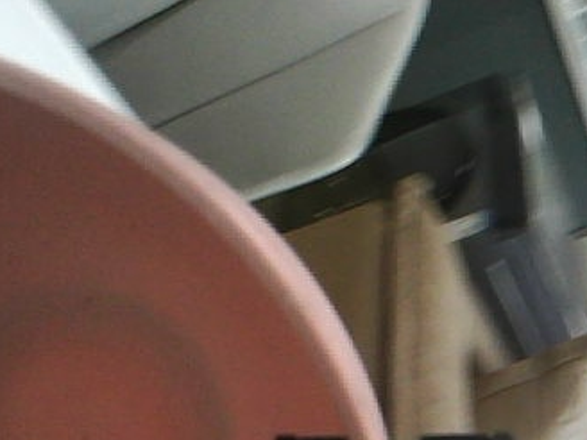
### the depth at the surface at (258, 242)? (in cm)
10.3 centimetres

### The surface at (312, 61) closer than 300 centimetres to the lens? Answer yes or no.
Yes

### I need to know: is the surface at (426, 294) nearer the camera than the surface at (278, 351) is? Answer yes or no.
No

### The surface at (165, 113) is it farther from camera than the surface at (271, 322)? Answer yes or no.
Yes

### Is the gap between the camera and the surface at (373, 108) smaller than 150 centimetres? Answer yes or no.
Yes

